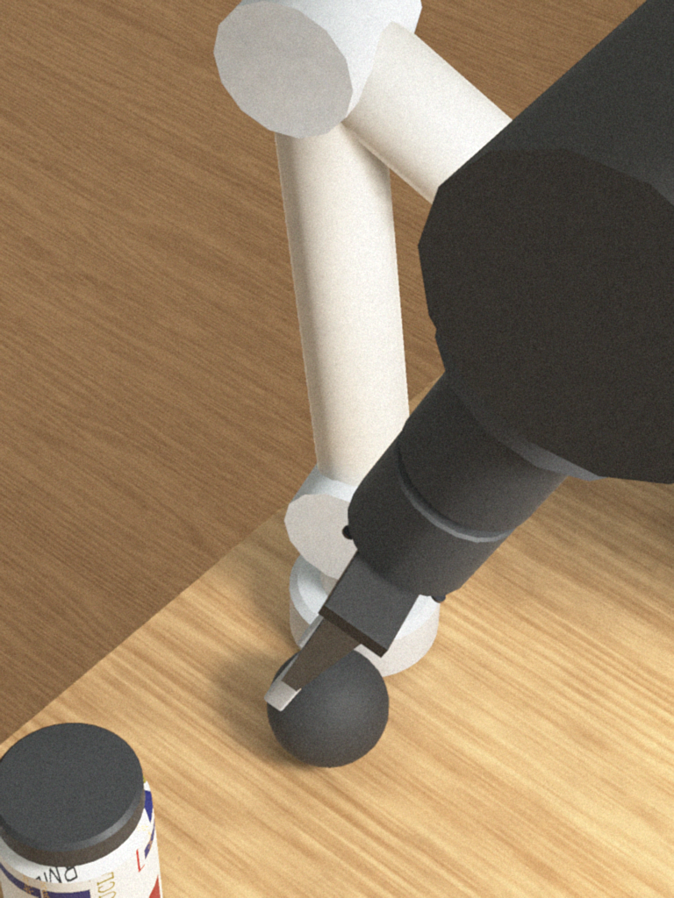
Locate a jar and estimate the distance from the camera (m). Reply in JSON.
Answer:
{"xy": [76, 817], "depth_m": 0.695}

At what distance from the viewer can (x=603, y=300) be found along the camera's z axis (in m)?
0.45

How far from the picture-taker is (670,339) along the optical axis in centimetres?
44.0

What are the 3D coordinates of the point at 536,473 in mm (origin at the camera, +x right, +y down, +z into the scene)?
(58, 7, 533)

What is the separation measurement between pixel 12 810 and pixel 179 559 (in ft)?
3.71

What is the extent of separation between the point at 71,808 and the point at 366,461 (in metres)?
0.21

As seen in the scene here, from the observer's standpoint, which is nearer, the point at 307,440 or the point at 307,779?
the point at 307,779

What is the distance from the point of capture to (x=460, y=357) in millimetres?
489

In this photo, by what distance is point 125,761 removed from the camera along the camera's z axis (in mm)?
713

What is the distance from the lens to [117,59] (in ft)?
7.99

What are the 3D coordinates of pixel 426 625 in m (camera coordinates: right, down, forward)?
(0.043, 0.085, 0.889)

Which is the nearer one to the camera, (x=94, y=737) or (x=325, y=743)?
(x=94, y=737)

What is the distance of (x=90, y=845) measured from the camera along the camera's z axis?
2.260 feet

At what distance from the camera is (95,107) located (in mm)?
2358

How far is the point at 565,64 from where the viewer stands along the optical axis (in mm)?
2439

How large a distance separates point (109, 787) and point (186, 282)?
1454mm

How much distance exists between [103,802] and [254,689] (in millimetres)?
201

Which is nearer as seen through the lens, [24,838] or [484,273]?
[484,273]
